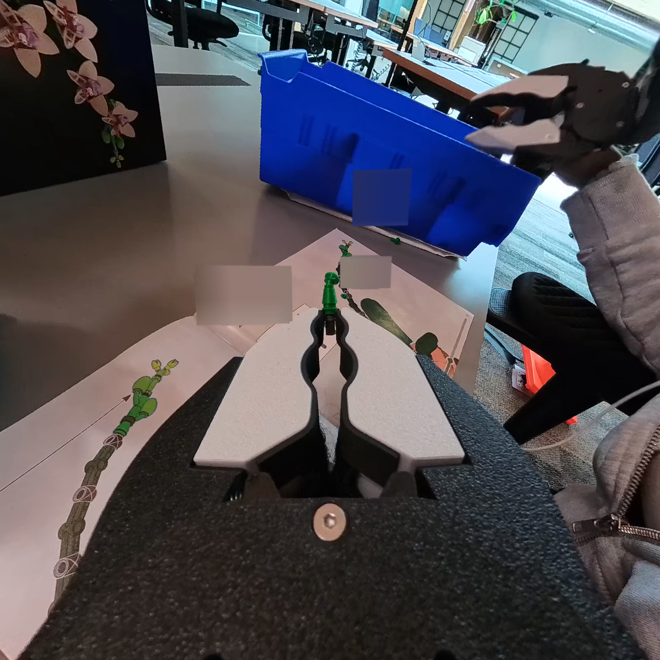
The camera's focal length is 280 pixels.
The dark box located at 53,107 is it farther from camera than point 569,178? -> no
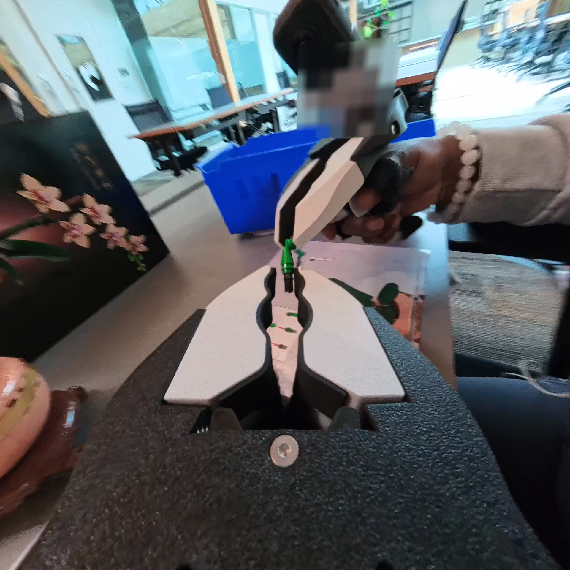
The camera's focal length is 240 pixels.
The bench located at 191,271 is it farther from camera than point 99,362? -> yes
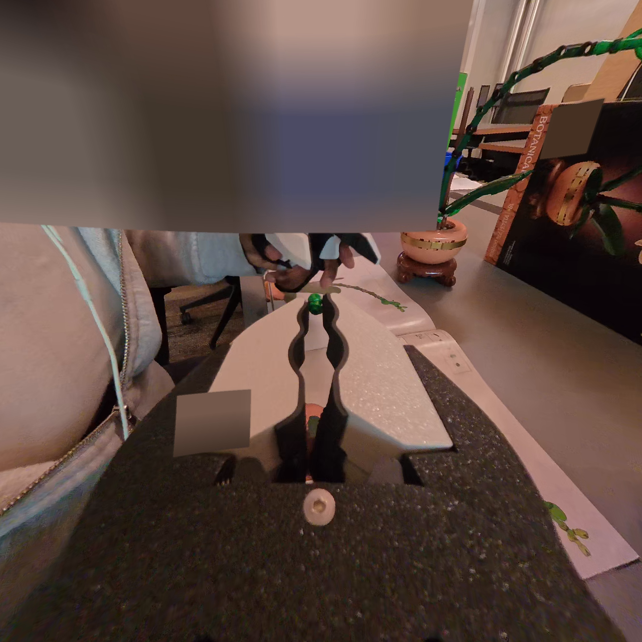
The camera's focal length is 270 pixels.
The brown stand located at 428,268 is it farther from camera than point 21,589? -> yes
